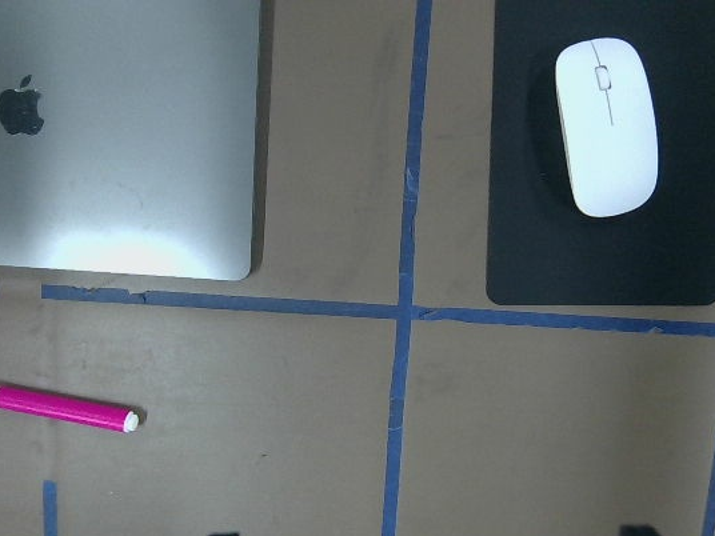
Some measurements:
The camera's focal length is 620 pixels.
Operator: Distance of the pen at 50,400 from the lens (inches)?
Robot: 16.9 inches.
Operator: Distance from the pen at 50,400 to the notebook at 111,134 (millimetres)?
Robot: 187 millimetres.
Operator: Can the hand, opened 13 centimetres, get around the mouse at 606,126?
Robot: Yes.
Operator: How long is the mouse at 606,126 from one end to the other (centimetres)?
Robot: 11.3 centimetres.
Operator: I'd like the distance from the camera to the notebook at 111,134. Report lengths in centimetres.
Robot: 40.5 centimetres.
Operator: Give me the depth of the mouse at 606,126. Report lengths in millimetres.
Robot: 392 millimetres.
